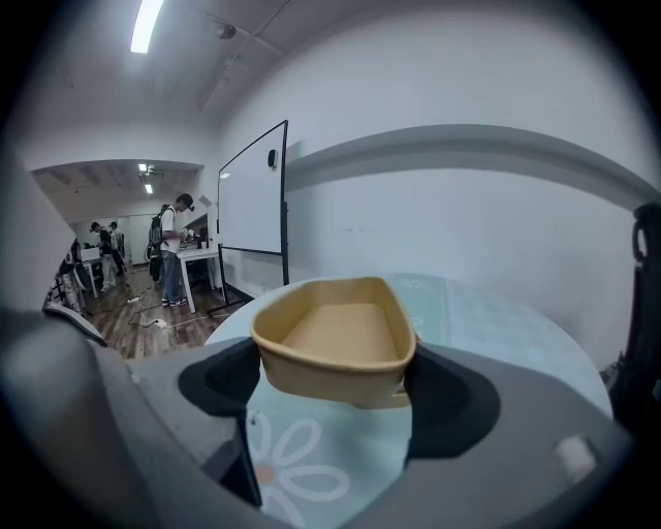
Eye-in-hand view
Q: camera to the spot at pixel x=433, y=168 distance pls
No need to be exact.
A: It's 67 centimetres away.
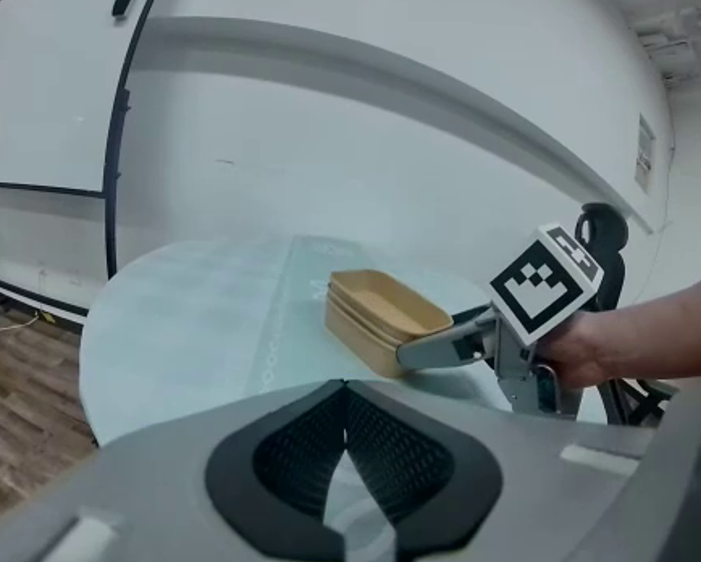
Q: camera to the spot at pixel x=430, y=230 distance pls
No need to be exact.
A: It's 110 centimetres away.
